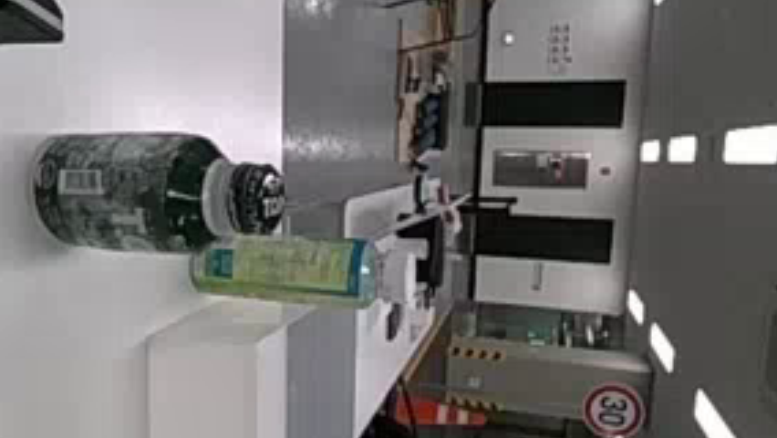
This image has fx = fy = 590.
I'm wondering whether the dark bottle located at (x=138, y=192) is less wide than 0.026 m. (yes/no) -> No.
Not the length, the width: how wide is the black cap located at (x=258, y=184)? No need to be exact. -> 0.03 m.
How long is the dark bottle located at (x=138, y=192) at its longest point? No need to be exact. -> 0.14 m.
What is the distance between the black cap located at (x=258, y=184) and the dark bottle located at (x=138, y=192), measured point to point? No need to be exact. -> 0.06 m.
